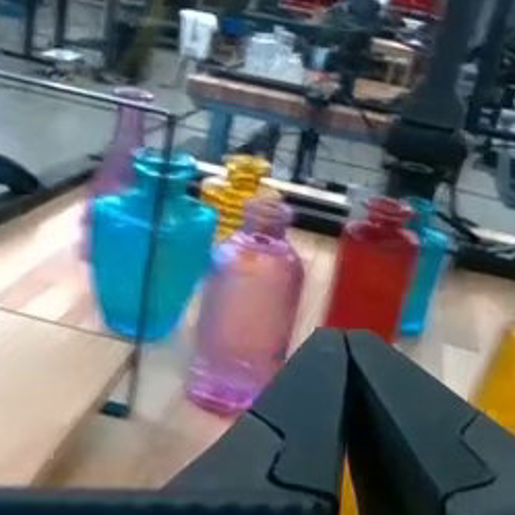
(1) Does the vases at x=251, y=303 measure less than 8.8 cm from side to side?
Solution: Yep.
(2) Please tell me the depth of the vases at x=251, y=303 as seen from the camera. Report lengths in centimetres.
Solution: 39.2
(3) What would the vases at x=251, y=303 measure tip to tip (centimetres)?
Solution: 13.6
